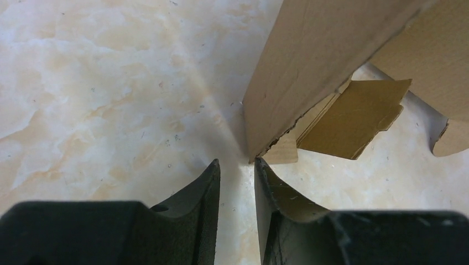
Whether the cardboard @ x=329, y=32 is to the gripper's right. Answer in JSON.
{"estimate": true}

